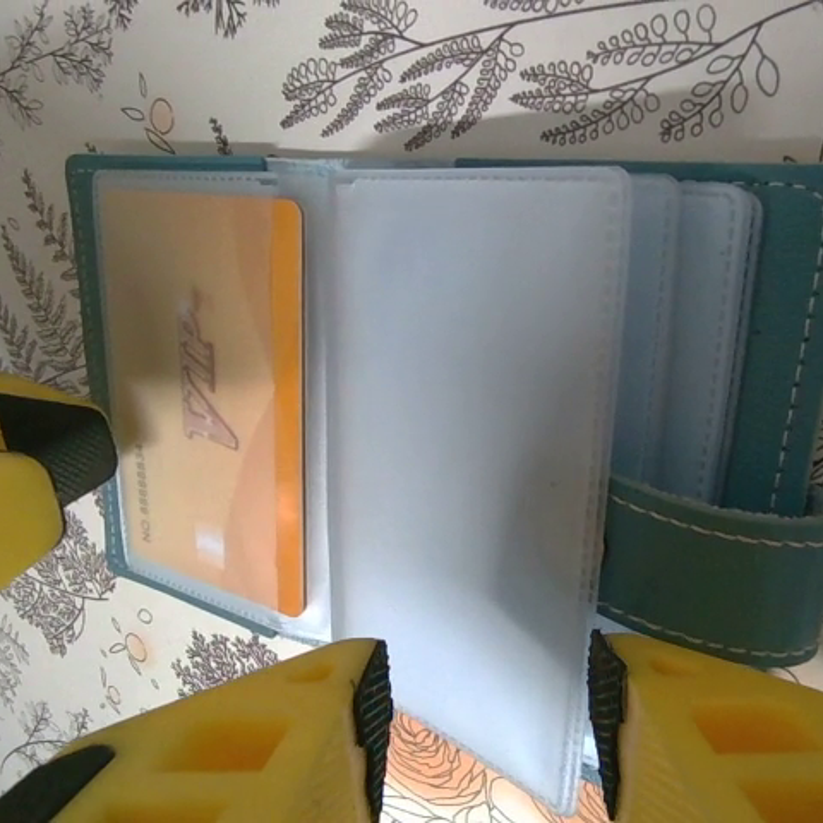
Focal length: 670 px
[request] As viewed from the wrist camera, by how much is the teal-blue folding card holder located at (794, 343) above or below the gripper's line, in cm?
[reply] 4.3 centimeters up
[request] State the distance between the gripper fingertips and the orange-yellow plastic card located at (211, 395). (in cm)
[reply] 8.3 centimeters
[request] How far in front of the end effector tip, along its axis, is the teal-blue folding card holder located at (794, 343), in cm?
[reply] 1.2 centimeters
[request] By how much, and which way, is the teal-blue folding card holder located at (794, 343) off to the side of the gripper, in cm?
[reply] 3.9 centimeters to the right
